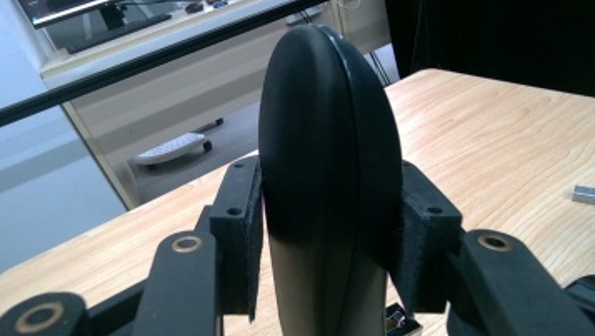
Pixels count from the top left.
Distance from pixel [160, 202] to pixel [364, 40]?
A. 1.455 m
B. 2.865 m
A.
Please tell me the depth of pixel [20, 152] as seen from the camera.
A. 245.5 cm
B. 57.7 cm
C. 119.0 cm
C.
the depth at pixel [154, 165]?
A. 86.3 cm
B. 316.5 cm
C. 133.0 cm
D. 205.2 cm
D.
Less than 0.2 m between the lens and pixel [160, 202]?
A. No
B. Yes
A.
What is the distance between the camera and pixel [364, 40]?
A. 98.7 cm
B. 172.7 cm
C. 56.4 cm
B.
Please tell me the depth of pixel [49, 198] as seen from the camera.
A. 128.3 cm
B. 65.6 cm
A.
